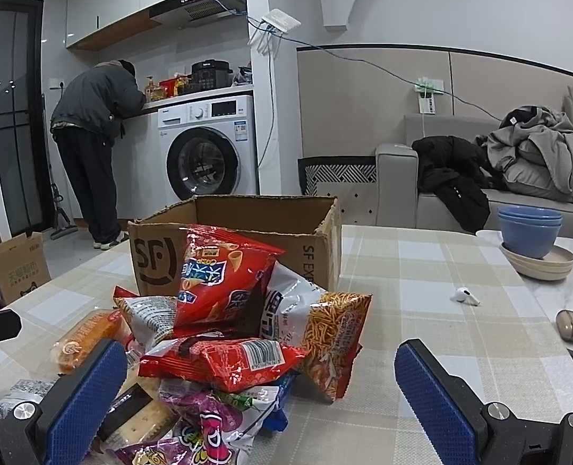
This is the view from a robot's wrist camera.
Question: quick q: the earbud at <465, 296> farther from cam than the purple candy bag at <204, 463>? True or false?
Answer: True

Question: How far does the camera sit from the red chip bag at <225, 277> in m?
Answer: Close to 0.25 m.

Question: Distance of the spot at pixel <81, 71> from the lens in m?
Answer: Maybe 2.74 m.

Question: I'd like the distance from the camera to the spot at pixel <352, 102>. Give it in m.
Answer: 2.81 m, roughly.

